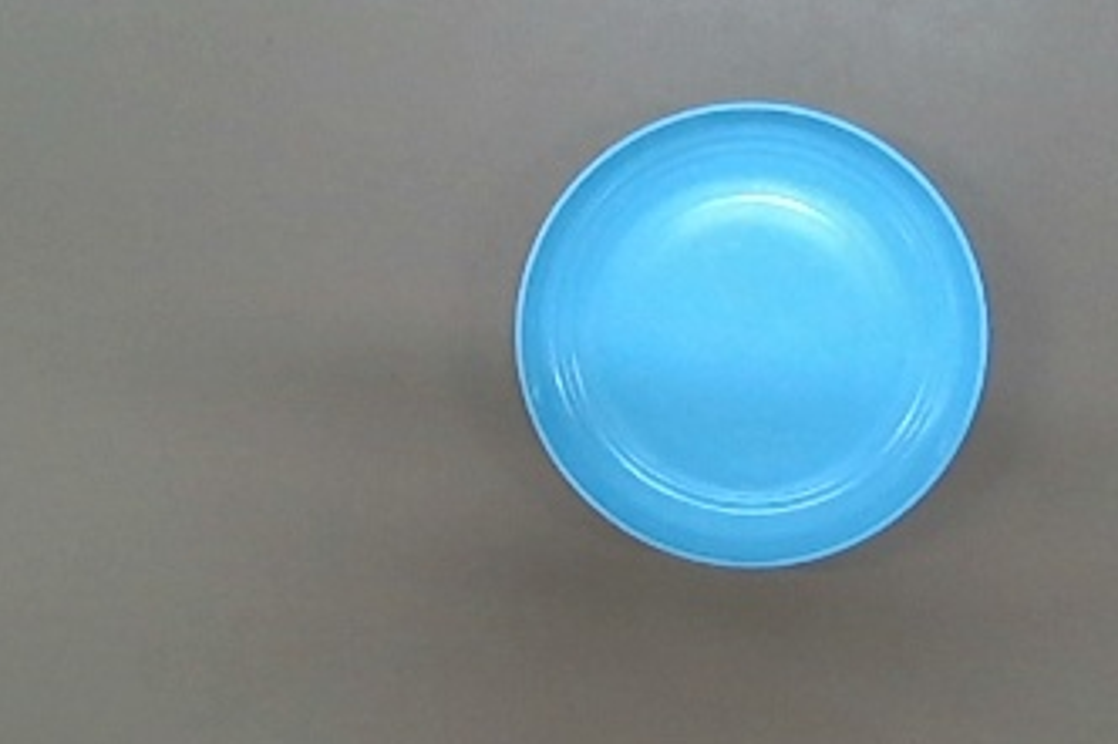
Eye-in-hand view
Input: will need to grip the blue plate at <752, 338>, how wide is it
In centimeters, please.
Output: That'd be about 19.9 centimeters.
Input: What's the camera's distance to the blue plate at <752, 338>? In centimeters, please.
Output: Looks like 56.4 centimeters.
